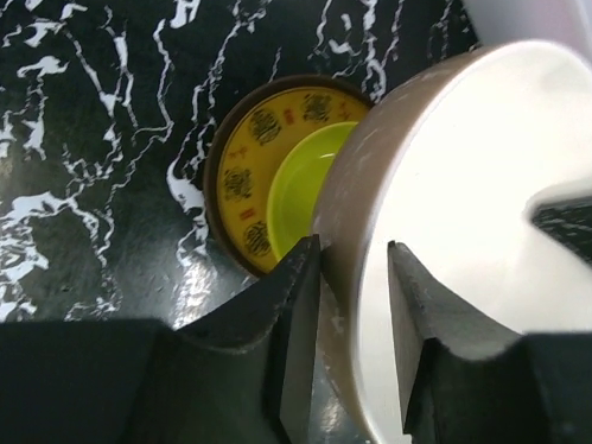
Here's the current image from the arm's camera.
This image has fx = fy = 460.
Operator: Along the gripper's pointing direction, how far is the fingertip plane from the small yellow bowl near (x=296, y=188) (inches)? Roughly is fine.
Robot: Along the tool axis, the small yellow bowl near (x=296, y=188) sits beyond the tool tip by 4 inches.
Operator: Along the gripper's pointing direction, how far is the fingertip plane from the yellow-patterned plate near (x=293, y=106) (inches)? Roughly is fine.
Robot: Along the tool axis, the yellow-patterned plate near (x=293, y=106) sits beyond the tool tip by 7 inches.
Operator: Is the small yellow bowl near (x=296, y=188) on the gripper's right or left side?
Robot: Aligning the TCP with the small yellow bowl near (x=296, y=188) requires a shift to the left.
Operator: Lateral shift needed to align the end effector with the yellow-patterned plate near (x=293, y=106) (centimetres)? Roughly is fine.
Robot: Relative to the jaws, the side-to-side position of the yellow-patterned plate near (x=293, y=106) is 5 centimetres left.
